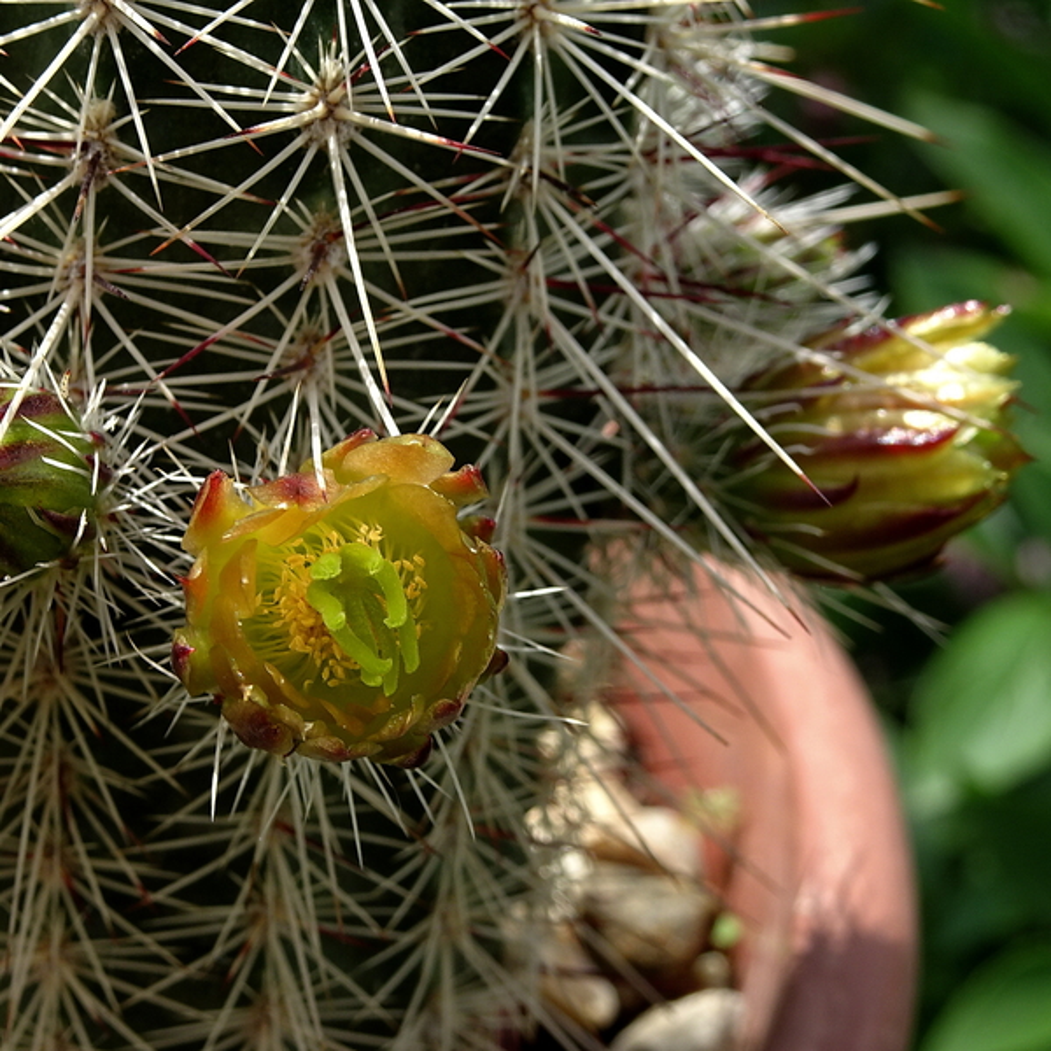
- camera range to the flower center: 13.6 centimetres
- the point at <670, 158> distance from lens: 18.1 centimetres
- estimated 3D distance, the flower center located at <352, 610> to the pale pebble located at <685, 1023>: 11.8 centimetres
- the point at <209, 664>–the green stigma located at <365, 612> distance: 1.0 centimetres
